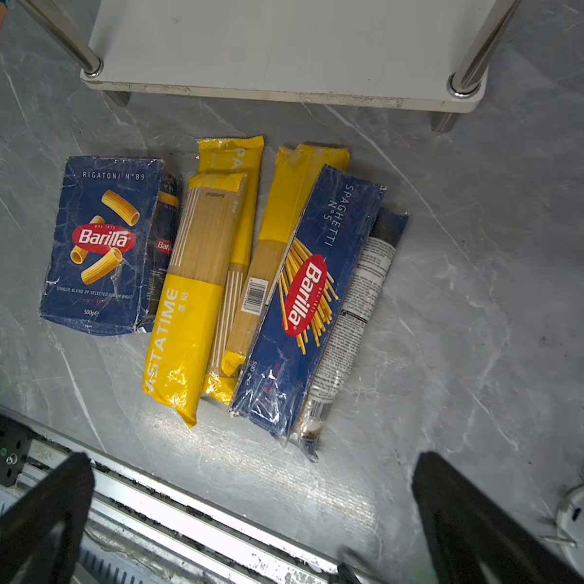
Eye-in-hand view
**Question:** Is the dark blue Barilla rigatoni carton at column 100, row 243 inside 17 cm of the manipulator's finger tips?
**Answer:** No.

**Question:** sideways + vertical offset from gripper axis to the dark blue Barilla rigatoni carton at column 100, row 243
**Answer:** 18.3 cm to the left; 5.5 cm down.

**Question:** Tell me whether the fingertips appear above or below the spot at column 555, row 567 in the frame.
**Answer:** Above.

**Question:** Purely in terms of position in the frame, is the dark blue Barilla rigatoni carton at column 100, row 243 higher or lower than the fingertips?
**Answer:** Higher.

